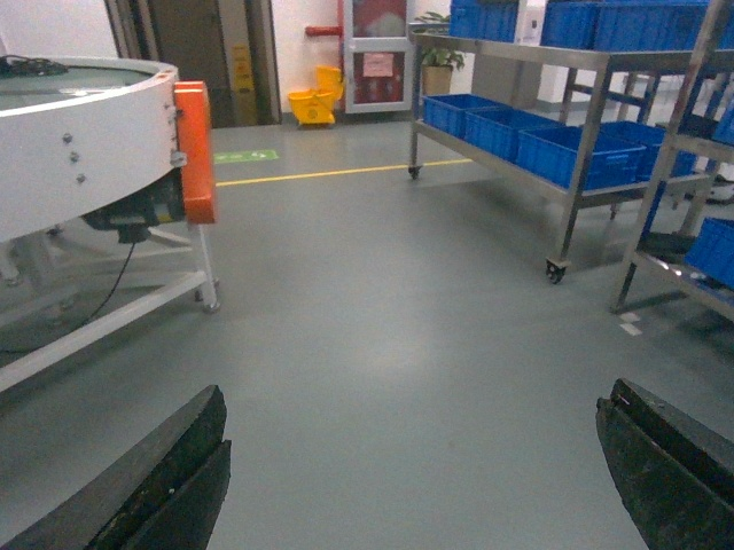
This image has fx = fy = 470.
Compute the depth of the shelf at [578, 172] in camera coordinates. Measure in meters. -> 1.72 m.
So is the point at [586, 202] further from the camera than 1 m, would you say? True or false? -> True.
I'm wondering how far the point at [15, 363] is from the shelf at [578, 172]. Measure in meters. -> 1.88 m.
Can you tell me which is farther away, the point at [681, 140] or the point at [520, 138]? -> The point at [520, 138].
